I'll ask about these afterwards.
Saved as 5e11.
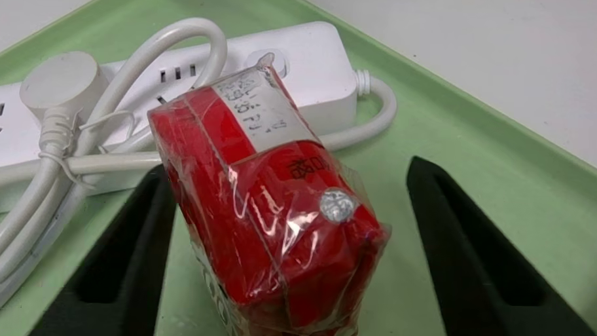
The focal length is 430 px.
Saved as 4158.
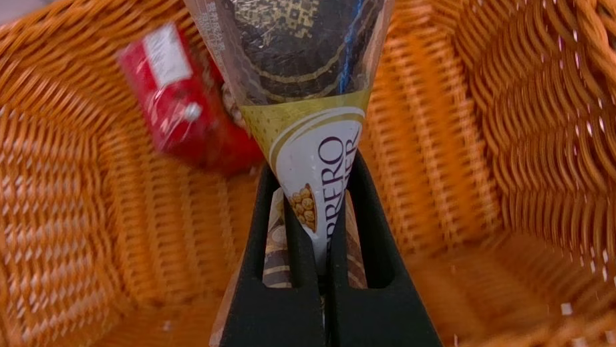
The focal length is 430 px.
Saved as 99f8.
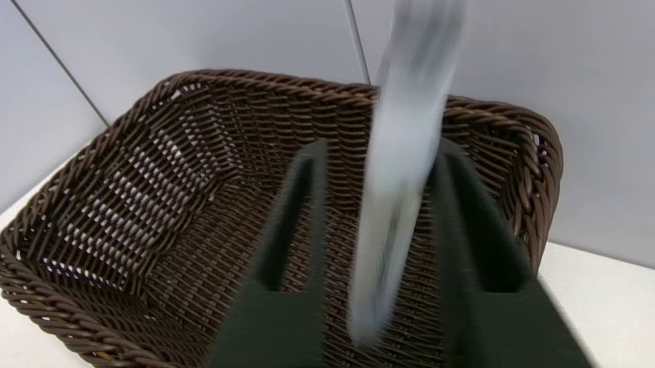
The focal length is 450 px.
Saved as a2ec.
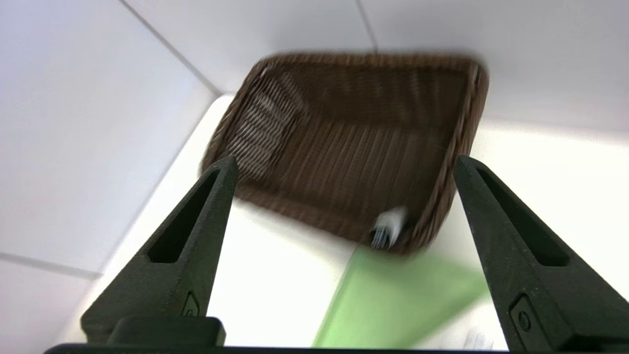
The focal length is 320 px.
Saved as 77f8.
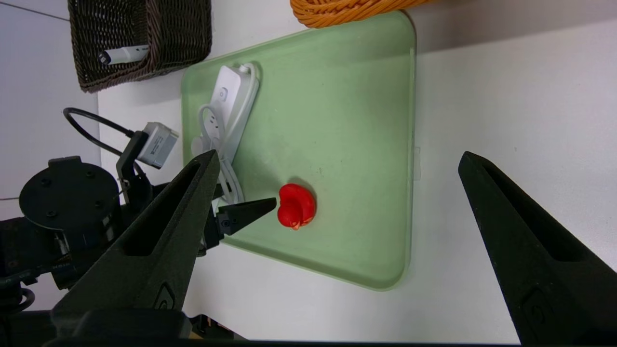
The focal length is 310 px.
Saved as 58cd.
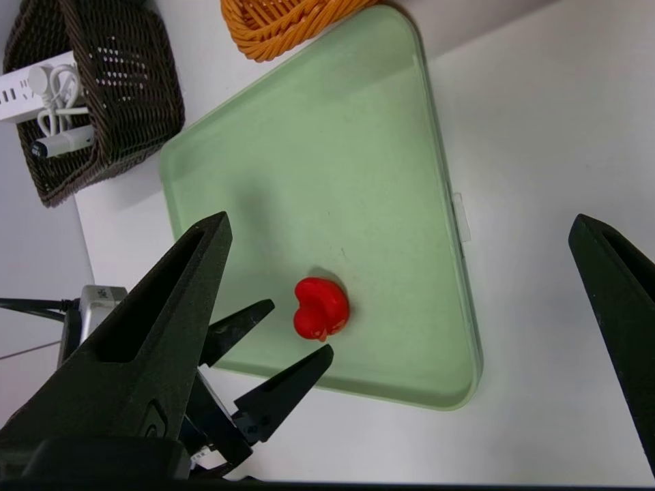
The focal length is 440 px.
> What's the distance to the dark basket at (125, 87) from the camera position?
Approx. 443 millimetres
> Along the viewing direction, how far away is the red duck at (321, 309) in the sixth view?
Approx. 342 millimetres
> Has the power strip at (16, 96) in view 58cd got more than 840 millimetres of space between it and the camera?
No
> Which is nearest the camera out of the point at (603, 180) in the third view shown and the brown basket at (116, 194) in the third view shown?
The point at (603, 180) in the third view shown
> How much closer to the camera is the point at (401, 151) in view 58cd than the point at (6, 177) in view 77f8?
362 millimetres
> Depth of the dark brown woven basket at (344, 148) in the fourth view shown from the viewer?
Approx. 423 millimetres
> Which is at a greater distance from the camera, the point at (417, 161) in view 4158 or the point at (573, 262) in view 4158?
The point at (417, 161) in view 4158
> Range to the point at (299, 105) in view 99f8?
Approx. 299 millimetres
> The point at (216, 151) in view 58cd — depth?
Approx. 461 millimetres
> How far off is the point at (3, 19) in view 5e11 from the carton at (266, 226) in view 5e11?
Approx. 294 millimetres
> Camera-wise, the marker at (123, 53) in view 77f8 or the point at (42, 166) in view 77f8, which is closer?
The marker at (123, 53) in view 77f8
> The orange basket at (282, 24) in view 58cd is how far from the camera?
Approx. 233 millimetres
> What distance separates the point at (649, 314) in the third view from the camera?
Approx. 244 millimetres
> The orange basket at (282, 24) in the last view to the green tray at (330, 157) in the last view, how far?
Approx. 121 millimetres
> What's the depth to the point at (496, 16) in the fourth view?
Approx. 250 millimetres
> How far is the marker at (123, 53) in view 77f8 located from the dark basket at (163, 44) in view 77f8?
Approx. 49 millimetres
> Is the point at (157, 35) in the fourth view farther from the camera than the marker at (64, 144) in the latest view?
Yes
